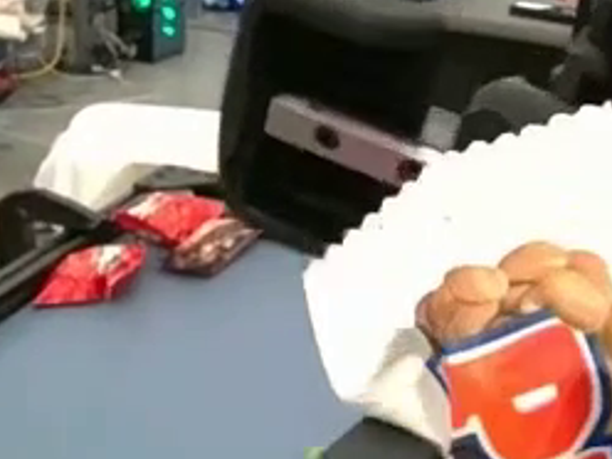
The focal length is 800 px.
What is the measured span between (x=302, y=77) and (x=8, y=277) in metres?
0.426

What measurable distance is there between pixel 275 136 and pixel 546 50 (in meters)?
0.828

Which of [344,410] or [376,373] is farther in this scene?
[344,410]

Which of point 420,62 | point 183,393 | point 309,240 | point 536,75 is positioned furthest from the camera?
point 536,75

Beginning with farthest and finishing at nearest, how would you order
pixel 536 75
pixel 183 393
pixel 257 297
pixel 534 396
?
pixel 536 75 → pixel 257 297 → pixel 183 393 → pixel 534 396

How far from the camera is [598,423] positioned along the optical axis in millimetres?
71

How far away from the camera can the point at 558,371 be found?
0.237 feet

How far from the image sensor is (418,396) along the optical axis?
0.258 feet

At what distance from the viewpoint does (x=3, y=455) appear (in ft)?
1.359

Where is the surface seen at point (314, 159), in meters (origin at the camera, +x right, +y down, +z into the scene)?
(0.003, -0.016, 0.189)

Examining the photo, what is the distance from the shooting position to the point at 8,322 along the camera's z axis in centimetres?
53.2

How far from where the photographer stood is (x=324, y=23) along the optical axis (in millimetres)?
166

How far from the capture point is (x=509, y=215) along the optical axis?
0.267 ft

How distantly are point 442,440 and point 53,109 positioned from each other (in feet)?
13.163

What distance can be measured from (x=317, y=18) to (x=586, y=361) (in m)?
0.111

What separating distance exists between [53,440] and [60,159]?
140.3cm

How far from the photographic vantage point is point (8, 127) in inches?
142.46

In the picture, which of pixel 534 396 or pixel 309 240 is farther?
pixel 309 240

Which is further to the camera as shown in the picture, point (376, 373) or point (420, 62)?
point (420, 62)

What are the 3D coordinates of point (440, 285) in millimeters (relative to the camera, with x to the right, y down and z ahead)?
(14, 6, 81)

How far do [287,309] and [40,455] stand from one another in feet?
0.642

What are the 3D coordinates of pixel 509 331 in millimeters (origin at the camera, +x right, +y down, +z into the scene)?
(20, 10, 75)

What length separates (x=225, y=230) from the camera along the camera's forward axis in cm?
63.4
